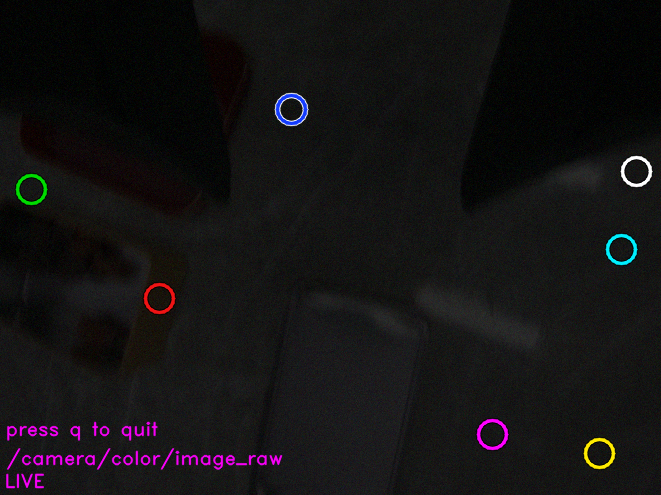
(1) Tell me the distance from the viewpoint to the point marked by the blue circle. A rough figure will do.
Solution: 0.35 meters
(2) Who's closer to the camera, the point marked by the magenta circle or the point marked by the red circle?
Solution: the point marked by the magenta circle
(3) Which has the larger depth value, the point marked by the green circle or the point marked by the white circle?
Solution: the point marked by the green circle
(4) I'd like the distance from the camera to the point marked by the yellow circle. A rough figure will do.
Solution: 0.28 meters
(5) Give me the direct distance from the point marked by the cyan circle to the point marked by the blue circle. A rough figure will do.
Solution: 0.28 meters
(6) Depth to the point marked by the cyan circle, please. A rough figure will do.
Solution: 0.28 meters
